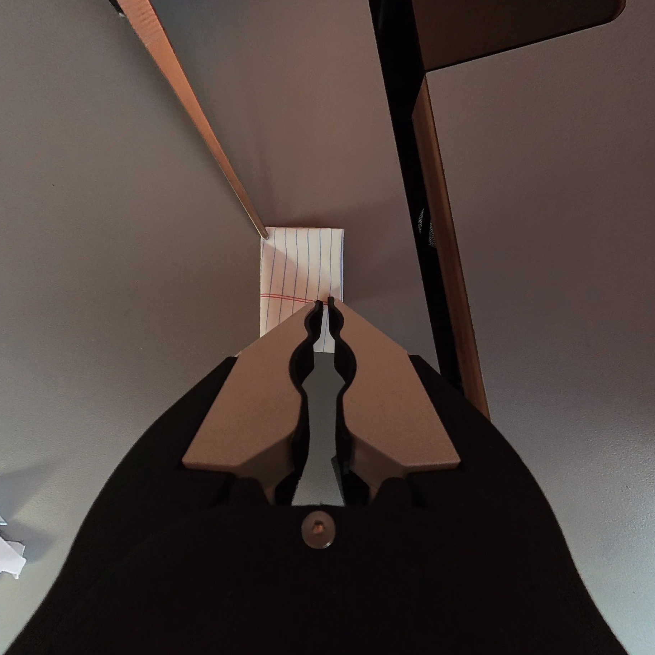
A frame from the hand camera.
1. How far from the camera would you say the point at (244, 222) is, in centimetres? Round it.
16
2. Distance between the tweezers at (192, 107) and the wood-edged tabletop at (445, 282) please
I need it in centimetres. Round it.
16
3. Where along the depth axis is the tweezers at (192, 107), counting from the camera, in centimetres? Round it.
15
4. distance from camera to the wood-edged tabletop at (445, 282), in centimetres? Round it.
15
5. how far is it the point at (166, 214) to the grey table at (95, 282)
I need it in centimetres. Round it.
6
